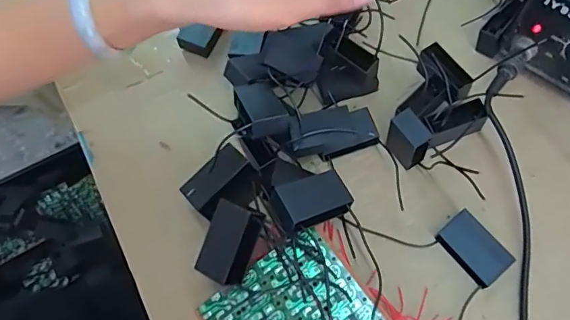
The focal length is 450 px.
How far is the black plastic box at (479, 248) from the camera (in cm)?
32.7
